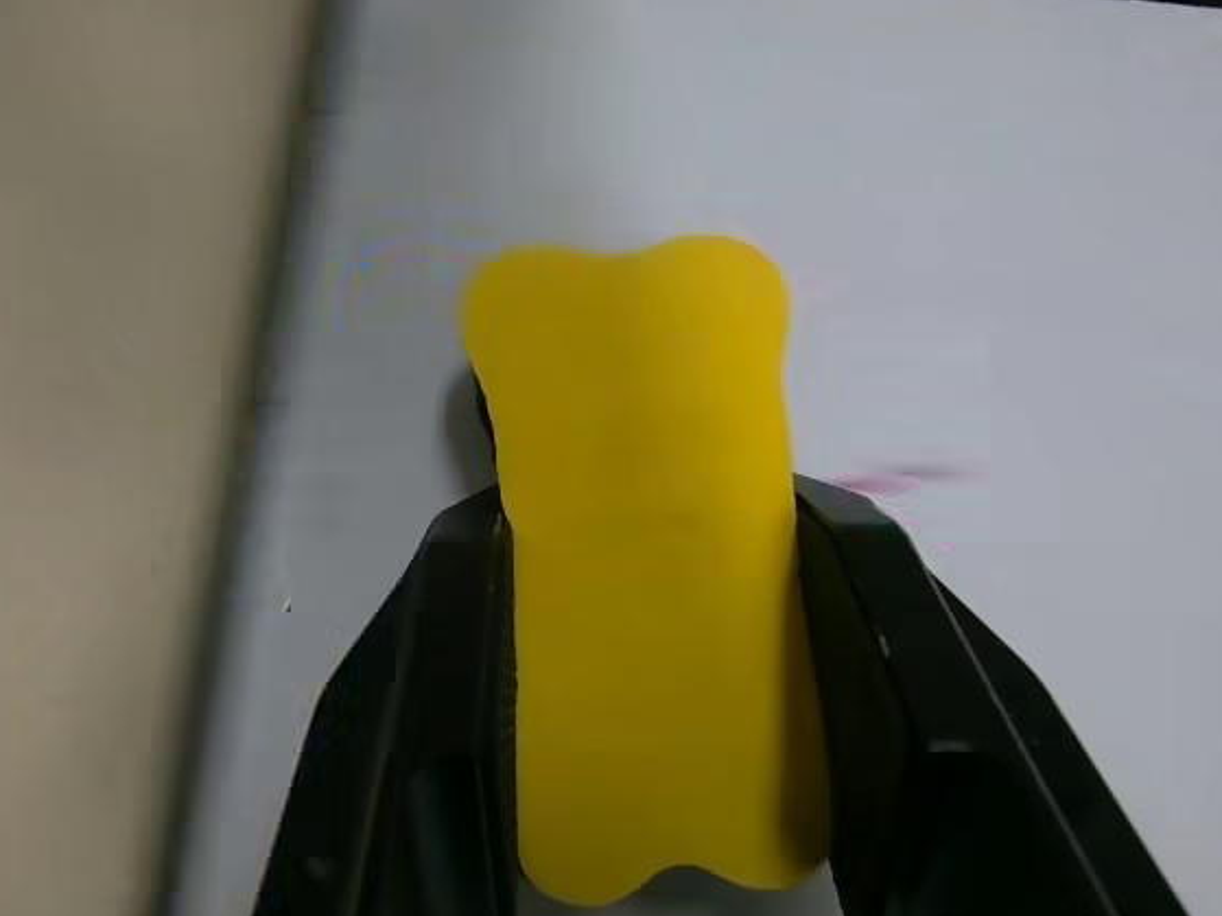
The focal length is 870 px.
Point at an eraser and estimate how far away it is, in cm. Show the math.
Position in the image: (641, 545)
Endpoints: (619, 251), (670, 865)
Size in the image = √((670 − 619)² + (865 − 251)²) = 616 px
Real size ≈ 6.1 cm
Depth = focal length × real size / size in the image = 870 × 6.1 / 616 = 8.6 cm
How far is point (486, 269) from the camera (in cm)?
9.3
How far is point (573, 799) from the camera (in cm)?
7.8
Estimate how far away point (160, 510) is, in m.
0.113
